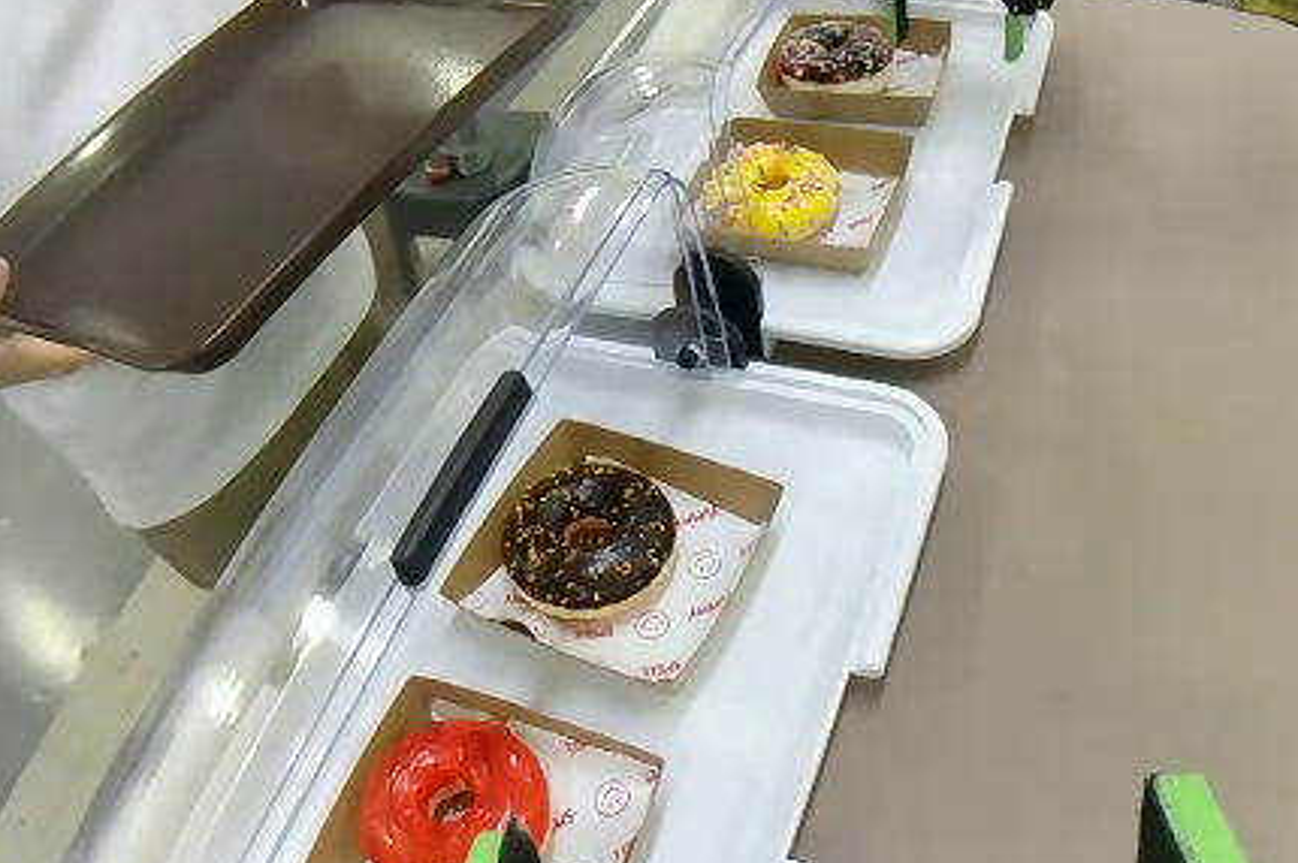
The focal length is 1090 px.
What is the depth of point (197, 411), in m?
0.711
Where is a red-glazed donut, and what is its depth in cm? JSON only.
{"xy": [454, 780], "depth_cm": 48.5}
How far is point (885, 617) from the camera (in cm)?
52.7
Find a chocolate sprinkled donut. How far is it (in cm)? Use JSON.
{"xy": [596, 535], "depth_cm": 56.9}
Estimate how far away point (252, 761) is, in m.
0.341
